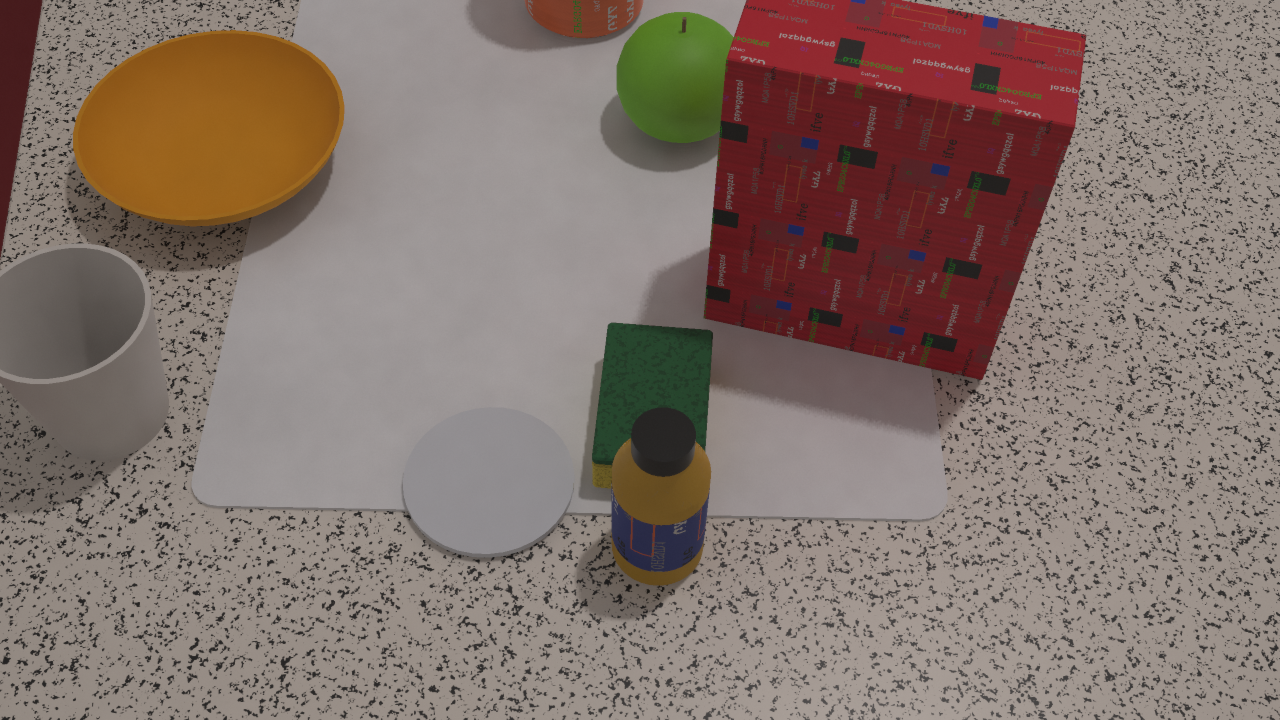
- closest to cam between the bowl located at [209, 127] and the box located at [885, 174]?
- The box.
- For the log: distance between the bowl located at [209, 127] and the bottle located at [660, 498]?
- Roughly 16.9 inches.
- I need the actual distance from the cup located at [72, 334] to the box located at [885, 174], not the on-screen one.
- Roughly 17.4 inches.
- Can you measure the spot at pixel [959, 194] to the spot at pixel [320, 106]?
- Roughly 16.4 inches.
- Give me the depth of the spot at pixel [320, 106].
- Roughly 35.4 inches.
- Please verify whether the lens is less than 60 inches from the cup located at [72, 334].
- Yes.
